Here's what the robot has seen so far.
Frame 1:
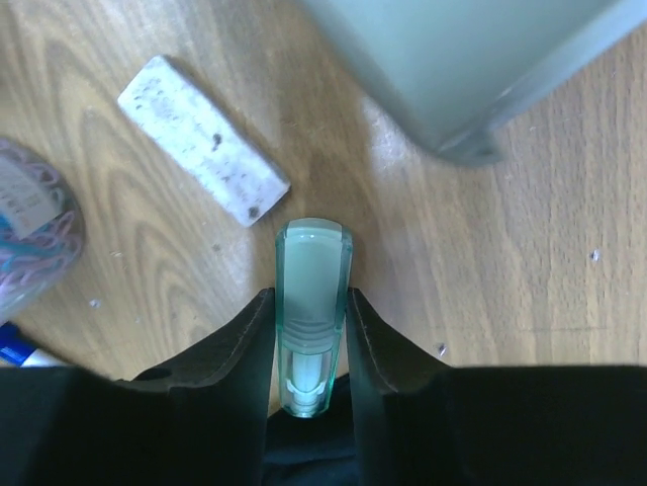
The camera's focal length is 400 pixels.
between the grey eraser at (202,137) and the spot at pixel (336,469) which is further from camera The spot at pixel (336,469)
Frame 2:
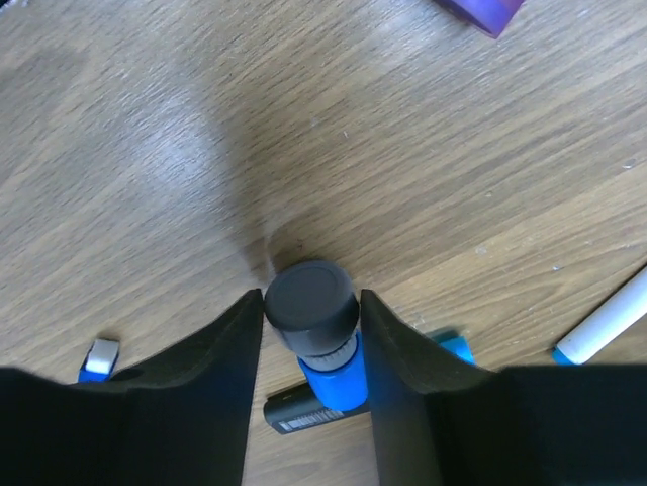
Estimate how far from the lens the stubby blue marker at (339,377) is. About 15.1cm
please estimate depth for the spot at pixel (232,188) About 13.3cm
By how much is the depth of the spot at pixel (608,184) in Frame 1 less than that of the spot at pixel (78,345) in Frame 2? 3.2cm
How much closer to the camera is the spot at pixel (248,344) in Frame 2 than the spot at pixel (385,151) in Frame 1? 2.1cm
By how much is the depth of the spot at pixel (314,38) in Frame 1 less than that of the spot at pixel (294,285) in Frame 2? 2.1cm
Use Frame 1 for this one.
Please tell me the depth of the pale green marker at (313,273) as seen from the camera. About 13.1cm
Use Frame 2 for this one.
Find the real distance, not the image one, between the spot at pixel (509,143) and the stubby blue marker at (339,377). About 10.3cm
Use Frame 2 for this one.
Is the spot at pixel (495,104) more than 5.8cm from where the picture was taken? Yes
